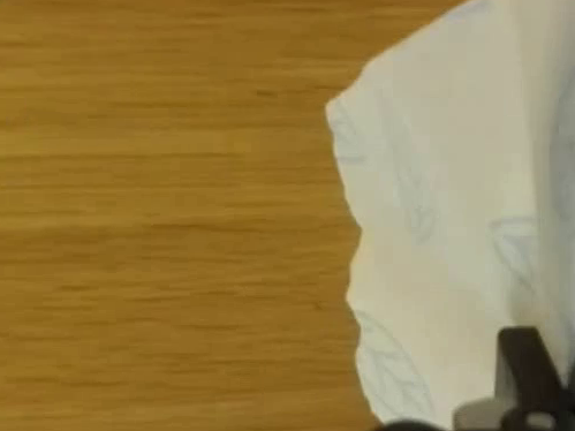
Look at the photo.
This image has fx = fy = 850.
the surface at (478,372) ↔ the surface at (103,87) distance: 17 centimeters.
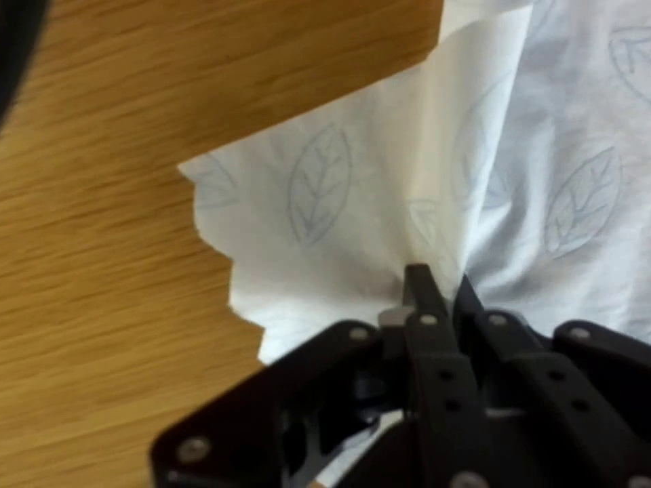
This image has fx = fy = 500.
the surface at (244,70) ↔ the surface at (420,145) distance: 6 centimeters.
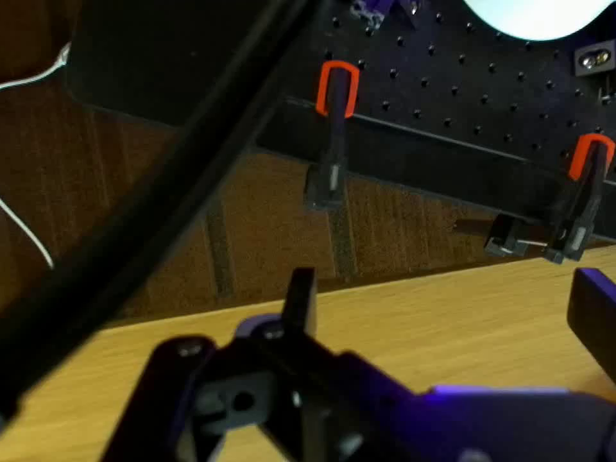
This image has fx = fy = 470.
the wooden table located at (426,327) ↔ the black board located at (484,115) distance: 22 centimeters.
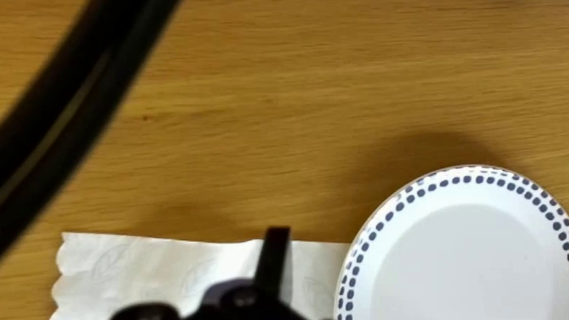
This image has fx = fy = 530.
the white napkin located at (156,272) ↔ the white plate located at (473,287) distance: 29 centimeters.
